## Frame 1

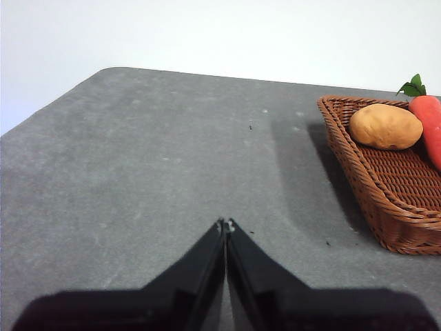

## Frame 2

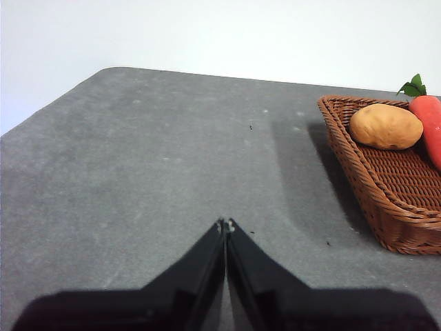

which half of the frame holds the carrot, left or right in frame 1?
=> right
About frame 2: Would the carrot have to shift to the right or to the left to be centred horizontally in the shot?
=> left
